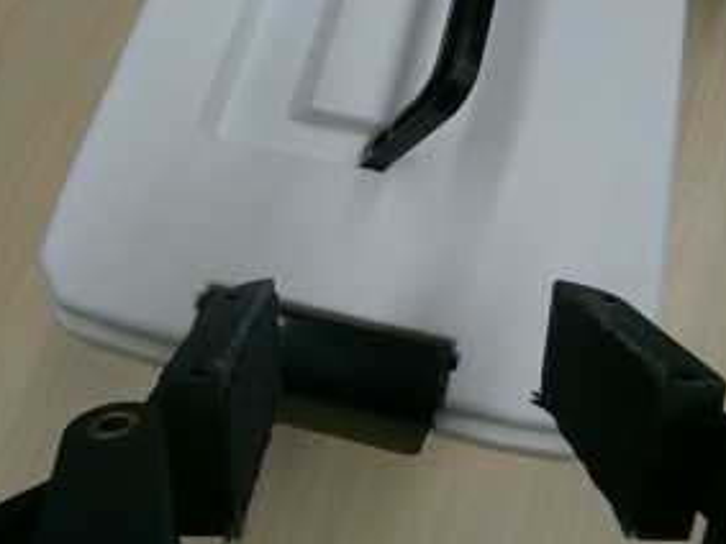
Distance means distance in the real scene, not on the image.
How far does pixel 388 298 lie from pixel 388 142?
4.2cm

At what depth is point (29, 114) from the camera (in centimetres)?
34.7

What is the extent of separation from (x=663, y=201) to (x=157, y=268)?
5.68 inches

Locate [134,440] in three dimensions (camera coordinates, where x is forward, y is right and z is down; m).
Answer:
(0.063, -0.026, 0.019)

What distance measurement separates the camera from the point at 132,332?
0.151m

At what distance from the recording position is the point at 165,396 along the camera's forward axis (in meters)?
0.069

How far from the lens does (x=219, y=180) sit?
0.532 feet

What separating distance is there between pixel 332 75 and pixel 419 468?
0.189 metres

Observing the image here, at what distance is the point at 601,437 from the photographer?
3.30 inches

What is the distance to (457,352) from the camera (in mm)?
144

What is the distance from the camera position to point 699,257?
0.304 m

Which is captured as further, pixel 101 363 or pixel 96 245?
pixel 101 363

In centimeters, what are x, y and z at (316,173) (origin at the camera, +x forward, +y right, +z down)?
(16.3, -1.3, -2.9)

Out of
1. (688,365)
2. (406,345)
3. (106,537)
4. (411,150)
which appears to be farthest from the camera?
(411,150)

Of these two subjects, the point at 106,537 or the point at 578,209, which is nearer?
the point at 106,537

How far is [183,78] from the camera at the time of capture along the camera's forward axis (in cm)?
17.5

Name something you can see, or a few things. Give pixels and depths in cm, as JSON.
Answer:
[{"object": "black latch", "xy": [357, 378], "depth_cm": 14.2}]

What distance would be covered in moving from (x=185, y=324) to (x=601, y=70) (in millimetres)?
147
